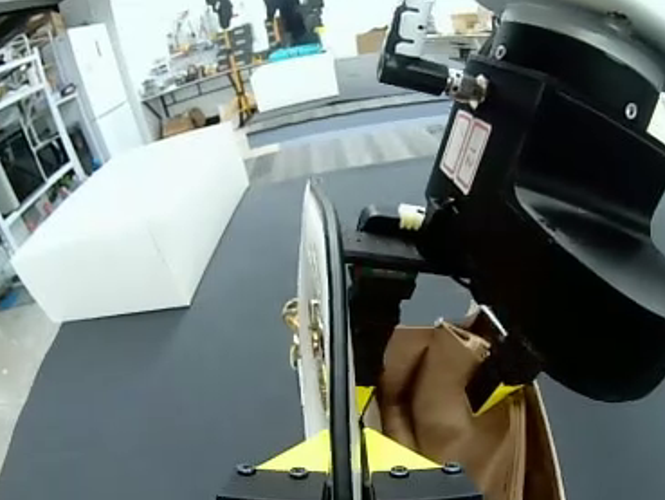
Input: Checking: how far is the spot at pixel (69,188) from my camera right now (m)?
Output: Approx. 3.38 meters
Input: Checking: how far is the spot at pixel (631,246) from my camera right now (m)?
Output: Approx. 0.09 meters
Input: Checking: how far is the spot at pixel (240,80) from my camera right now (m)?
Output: Approx. 4.74 meters
